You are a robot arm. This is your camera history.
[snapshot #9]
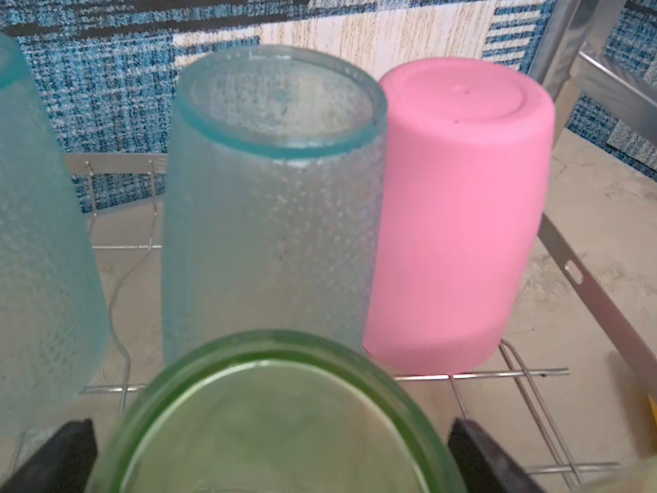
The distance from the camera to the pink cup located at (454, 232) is 156 mm.
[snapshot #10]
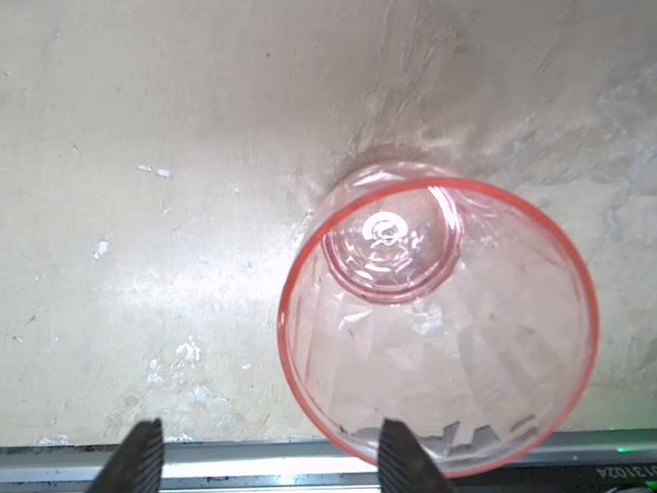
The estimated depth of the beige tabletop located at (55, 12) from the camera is 181 mm.
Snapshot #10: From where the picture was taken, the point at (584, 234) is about 216 mm away.
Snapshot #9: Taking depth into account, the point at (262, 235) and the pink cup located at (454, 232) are 72 mm apart.
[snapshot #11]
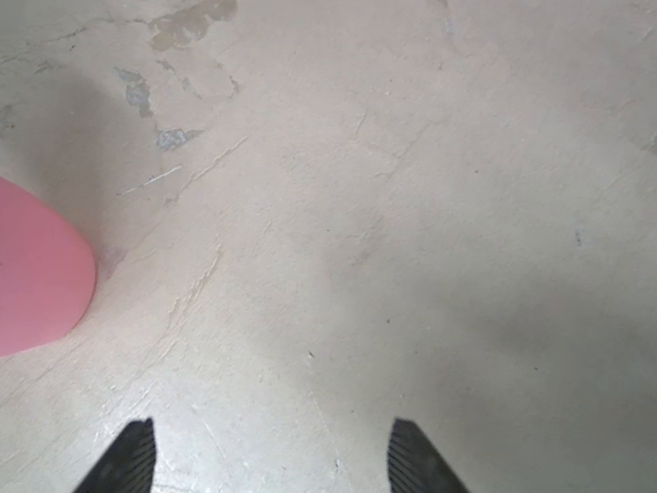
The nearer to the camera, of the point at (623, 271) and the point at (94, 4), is the point at (623, 271).
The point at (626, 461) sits 197 mm from the camera.
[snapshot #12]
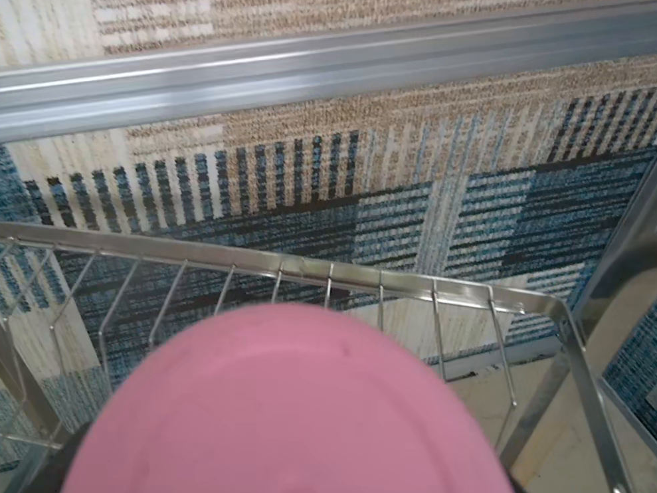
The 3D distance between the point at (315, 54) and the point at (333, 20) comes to 44 mm.
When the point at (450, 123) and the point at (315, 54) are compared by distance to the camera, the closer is the point at (315, 54).
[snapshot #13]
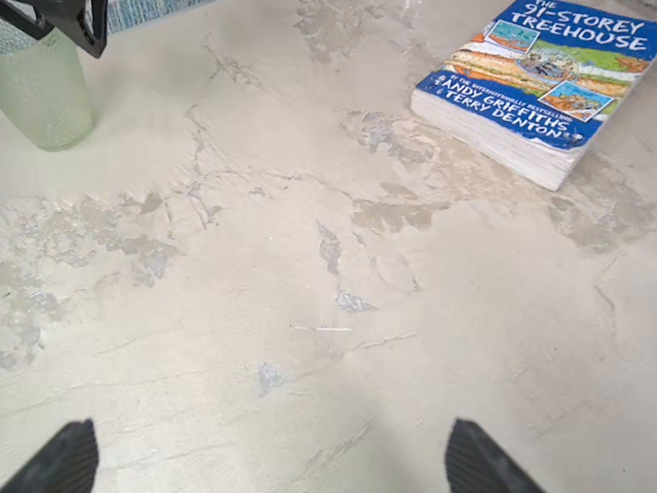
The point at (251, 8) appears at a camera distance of 467 mm.
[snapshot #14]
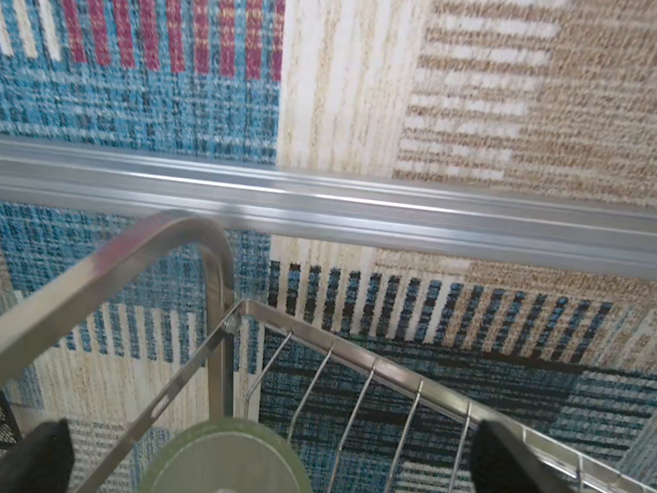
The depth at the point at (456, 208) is 266 mm.
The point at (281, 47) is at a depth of 240 mm.
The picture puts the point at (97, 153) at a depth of 259 mm.
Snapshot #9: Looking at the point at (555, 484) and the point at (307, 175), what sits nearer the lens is the point at (307, 175).
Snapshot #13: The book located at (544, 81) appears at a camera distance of 384 mm.
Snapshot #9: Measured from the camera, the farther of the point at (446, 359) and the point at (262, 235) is the point at (446, 359).
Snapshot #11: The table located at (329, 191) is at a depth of 227 mm.
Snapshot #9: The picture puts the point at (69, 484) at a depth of 82 mm.
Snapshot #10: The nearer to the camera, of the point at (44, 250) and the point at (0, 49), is the point at (0, 49).
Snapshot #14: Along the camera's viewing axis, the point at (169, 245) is 178 mm out.
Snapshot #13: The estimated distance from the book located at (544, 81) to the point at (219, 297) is 308 mm.
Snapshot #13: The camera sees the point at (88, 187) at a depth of 332 mm.
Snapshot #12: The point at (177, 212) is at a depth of 342 mm.
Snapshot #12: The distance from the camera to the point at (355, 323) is 78 mm.
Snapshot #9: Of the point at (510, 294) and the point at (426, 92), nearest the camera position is the point at (426, 92).
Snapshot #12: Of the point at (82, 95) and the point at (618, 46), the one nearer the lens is the point at (82, 95).
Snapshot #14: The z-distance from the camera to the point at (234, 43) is 238 mm.
